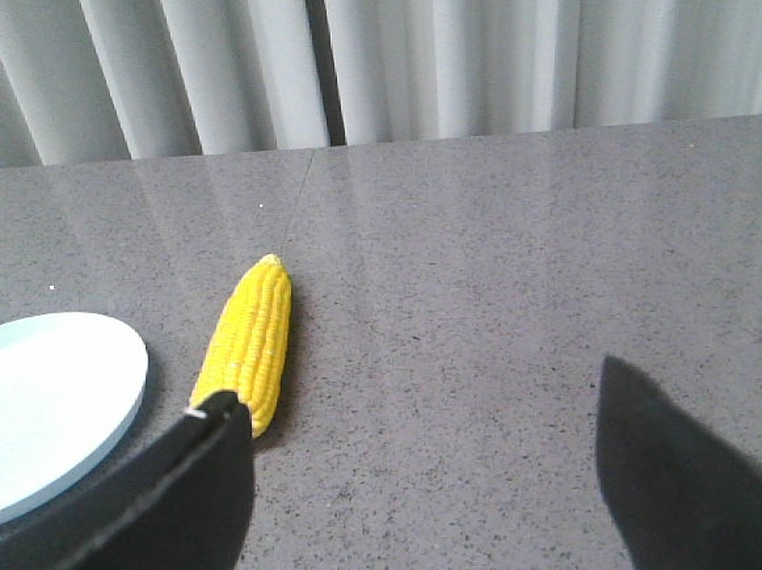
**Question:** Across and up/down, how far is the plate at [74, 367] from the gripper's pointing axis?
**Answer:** left 24.8 centimetres, down 16.6 centimetres

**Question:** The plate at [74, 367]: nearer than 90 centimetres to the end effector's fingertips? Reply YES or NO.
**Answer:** YES

